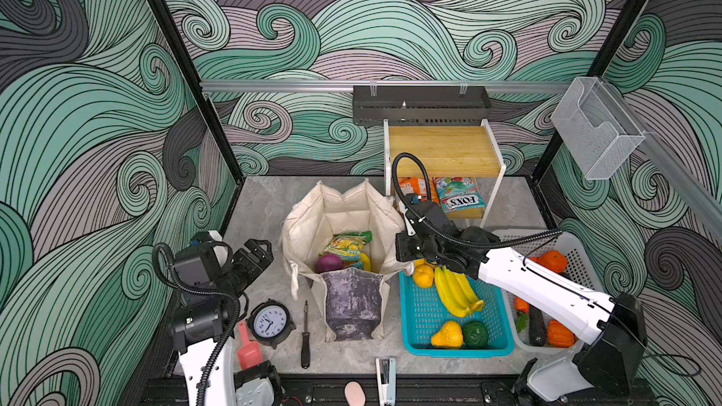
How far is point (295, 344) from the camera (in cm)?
83.6
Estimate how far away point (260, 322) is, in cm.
84.8
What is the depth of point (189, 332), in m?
0.457
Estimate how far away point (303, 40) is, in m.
0.882
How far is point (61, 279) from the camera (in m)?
0.565
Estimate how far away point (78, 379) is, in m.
0.599
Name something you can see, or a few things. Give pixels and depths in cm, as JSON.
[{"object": "green avocado", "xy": [475, 334], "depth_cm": 79.8}, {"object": "yellow pear", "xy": [450, 335], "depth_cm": 79.3}, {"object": "black handled screwdriver", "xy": [306, 338], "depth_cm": 83.6}, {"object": "black alarm clock", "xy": [269, 322], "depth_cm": 84.7}, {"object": "pink eraser", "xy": [354, 394], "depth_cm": 74.3}, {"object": "white stapler", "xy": [386, 368], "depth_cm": 77.3}]
